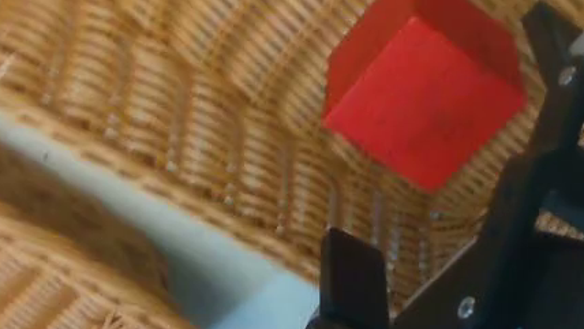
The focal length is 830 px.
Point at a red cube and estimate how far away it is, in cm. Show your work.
Location: (422, 74)
Endpoints: (368, 152), (482, 12)
Size in the image = sqrt((482 - 368)^2 + (152 - 12)^2) = 181 px
True size: about 6.3 cm
Distance from the camera = focal length * true size / size in the image = 830 * 6.3 / 181 = 28.9 cm
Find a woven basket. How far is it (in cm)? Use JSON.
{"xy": [161, 40], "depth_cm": 32.0}
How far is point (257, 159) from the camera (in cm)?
33.4
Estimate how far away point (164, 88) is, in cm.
31.7
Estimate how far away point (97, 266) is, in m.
0.341
